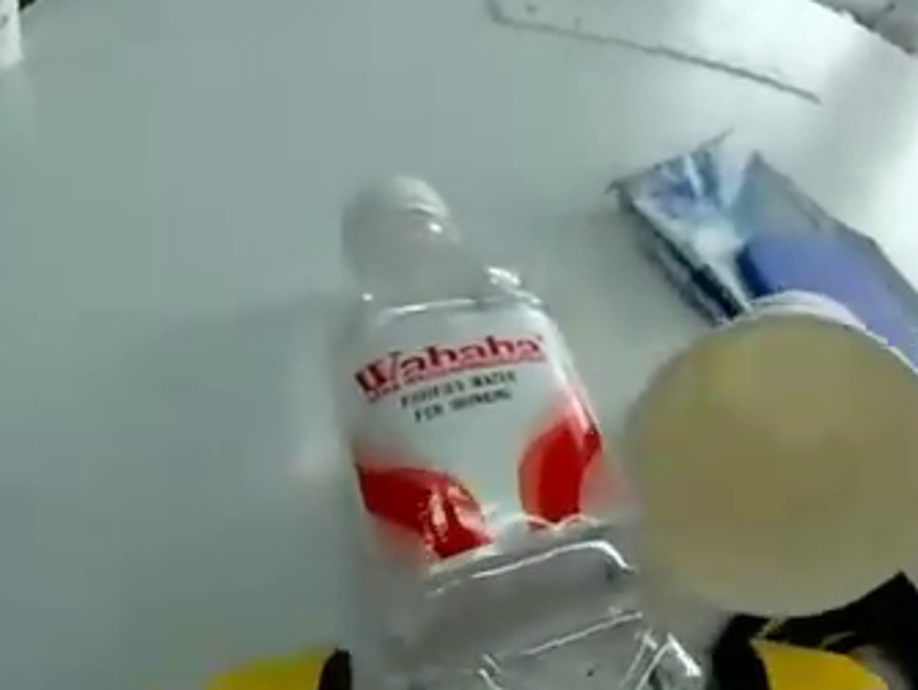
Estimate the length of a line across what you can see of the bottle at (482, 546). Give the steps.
Actual size ≈ 4.4 cm
Edges: (388, 586), (613, 492)
Size in the image = √((613 − 388)² + (586 − 492)²) = 244 px
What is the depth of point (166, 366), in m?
0.153
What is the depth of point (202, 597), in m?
0.122
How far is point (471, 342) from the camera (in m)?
0.110
